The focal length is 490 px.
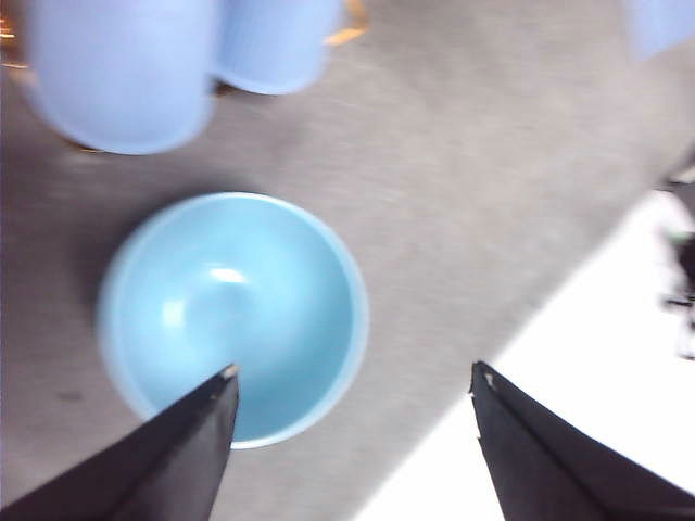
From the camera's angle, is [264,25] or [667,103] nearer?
[264,25]

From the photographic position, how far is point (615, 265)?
447 millimetres

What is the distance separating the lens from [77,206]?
10.61 inches

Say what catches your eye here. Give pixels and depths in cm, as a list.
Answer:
- bowl (234, 315): 28.3 cm

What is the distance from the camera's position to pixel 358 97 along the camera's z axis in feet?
1.209

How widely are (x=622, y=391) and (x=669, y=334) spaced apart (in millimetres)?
89

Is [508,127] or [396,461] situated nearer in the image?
[396,461]

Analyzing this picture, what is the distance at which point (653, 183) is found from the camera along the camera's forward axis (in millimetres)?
502

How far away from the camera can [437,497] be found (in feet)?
1.042

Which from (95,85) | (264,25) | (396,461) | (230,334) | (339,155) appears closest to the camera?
(95,85)

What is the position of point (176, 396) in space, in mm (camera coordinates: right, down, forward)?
(-87, 66, 241)

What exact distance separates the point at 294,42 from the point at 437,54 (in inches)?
8.01

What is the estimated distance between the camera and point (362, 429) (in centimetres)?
30.7

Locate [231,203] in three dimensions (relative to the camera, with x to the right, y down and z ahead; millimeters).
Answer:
(-62, -29, 247)

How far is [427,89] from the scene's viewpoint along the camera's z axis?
40.0cm

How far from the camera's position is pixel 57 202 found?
0.266 m

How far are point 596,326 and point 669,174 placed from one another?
0.712 ft

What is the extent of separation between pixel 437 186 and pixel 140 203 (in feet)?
0.692
